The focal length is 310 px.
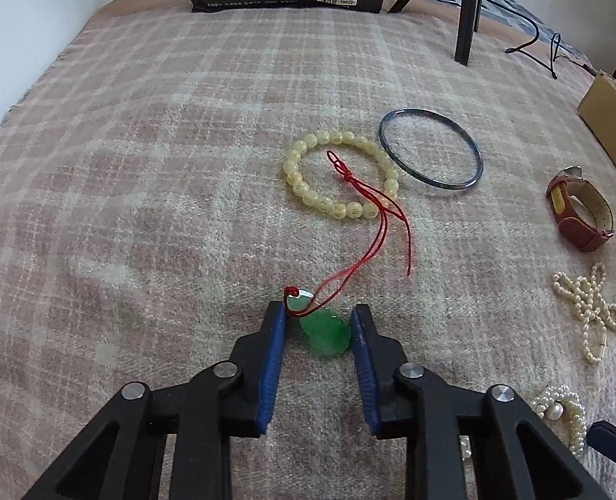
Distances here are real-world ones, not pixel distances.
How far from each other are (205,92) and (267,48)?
77 mm

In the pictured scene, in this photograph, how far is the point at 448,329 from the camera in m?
0.119

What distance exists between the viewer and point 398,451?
0.315 feet

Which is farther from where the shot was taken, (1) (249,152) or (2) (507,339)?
(1) (249,152)

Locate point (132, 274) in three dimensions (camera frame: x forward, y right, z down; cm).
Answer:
(12.1, -7.8, 1.2)

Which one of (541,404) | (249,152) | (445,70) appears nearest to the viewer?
(541,404)

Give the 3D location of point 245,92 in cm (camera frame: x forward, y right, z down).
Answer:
(18.1, -4.2, -10.4)

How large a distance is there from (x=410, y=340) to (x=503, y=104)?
22.2 centimetres

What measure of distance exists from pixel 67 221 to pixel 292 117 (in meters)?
0.145

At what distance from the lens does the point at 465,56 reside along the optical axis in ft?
0.765

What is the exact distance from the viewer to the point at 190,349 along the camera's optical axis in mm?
110

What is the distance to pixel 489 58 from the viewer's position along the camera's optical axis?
0.800ft

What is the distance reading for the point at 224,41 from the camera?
219mm

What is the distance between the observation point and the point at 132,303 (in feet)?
0.378

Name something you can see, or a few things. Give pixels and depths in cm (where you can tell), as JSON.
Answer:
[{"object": "yellow bead bracelet", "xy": [340, 180]}, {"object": "plaid blanket", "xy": [115, 169], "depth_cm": 14.5}, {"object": "red cord", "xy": [379, 230]}, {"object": "green jade pendant", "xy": [325, 330], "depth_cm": 11.4}, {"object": "dark bangle", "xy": [431, 150]}]

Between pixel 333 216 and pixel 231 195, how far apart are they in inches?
1.95

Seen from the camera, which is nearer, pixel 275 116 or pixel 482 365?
pixel 482 365

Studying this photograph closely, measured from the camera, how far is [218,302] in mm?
119
